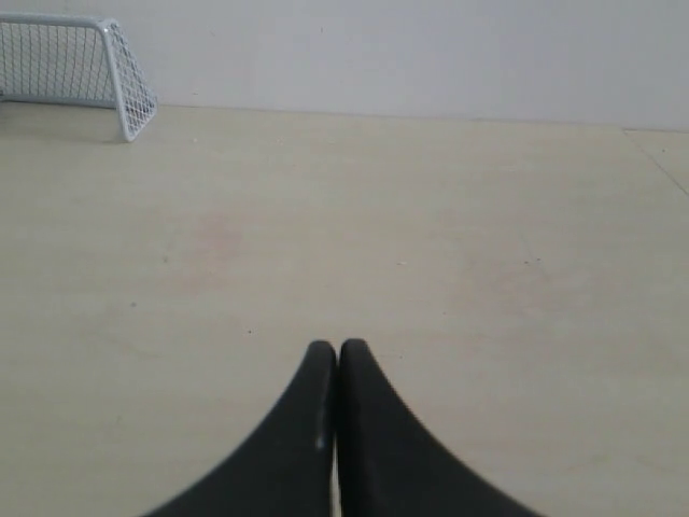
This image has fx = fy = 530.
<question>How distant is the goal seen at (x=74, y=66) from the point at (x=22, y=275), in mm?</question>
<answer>Straight line: 317 millimeters.</answer>
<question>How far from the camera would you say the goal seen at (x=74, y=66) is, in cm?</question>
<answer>The camera is 61.7 centimeters from the goal seen at (x=74, y=66).</answer>
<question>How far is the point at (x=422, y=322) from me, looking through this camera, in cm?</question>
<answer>I'd estimate 38.5 centimeters.</answer>
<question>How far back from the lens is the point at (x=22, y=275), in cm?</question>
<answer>40.6 centimeters from the camera.</answer>
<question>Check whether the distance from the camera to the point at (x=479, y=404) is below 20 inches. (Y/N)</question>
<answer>Y</answer>
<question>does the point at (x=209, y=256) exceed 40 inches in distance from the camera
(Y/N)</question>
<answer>N</answer>
